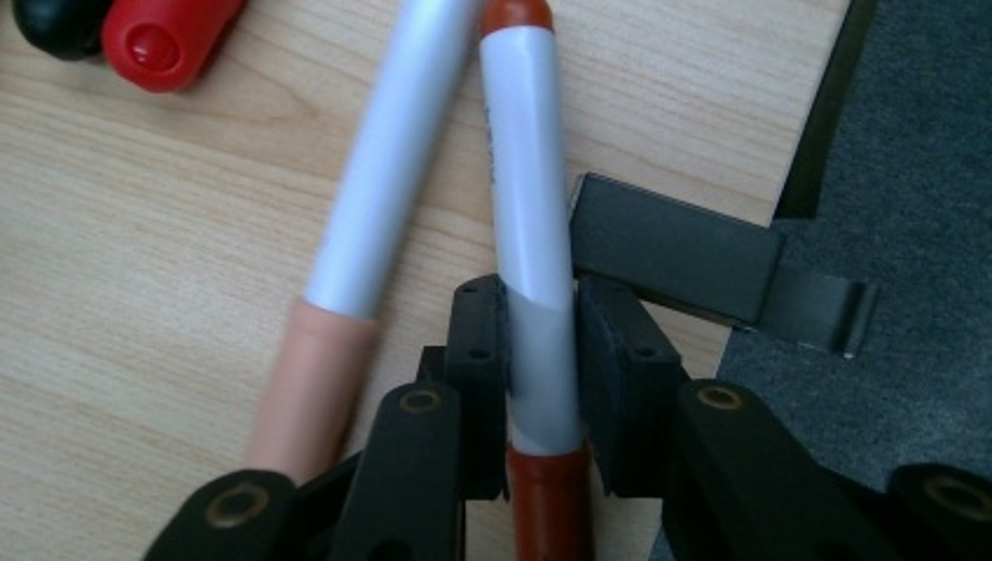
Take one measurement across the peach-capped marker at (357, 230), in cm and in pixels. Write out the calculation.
Physical span ≈ 1.5 cm
Endpoints: (328, 221), (399, 245)
Span in pixels = √((399 - 328)² + (245 - 221)²) = 75 px
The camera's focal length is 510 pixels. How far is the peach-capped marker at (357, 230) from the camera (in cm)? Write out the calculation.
Depth = focal length × physical span / span in pixels = 510 × 1.5 / 75 = 10.2 cm
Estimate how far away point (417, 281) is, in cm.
11.3
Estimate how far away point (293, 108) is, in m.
0.11
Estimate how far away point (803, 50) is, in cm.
11.0
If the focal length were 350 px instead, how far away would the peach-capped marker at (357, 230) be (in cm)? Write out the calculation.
Depth = focal length × physical span / span in pixels = 350 × 1.5 / 75 = 7.0 cm
